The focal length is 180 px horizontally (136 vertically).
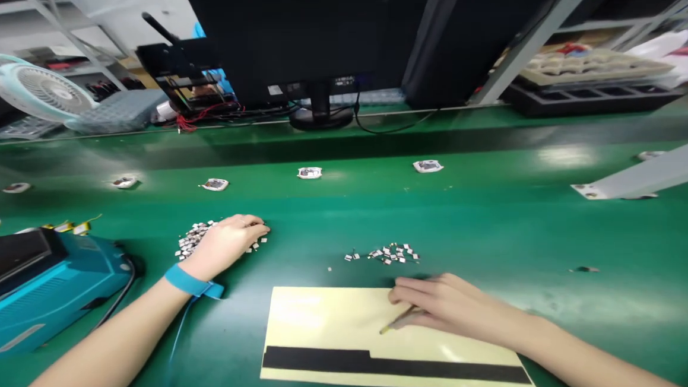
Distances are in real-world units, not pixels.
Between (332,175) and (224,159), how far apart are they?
0.581 metres

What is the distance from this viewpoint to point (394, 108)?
636mm

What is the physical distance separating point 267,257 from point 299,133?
1.892 ft

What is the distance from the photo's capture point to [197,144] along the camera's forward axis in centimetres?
63.5

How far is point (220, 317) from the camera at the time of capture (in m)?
0.201

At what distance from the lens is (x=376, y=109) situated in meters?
0.628

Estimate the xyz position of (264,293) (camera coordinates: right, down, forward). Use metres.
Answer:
(-0.109, 0.183, 0.227)

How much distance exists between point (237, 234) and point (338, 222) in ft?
0.518

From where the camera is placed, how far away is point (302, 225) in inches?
11.91

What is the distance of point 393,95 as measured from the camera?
2.126 ft

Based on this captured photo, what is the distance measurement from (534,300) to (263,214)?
402 millimetres

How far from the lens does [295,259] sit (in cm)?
26.5

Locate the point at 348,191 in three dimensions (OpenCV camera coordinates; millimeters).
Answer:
(6, -6, 375)

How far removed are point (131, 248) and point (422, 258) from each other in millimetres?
469

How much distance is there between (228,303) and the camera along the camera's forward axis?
8.46 inches

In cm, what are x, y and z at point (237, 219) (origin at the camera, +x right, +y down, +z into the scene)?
(-15.6, 5.1, 24.5)

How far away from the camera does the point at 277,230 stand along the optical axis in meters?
0.294
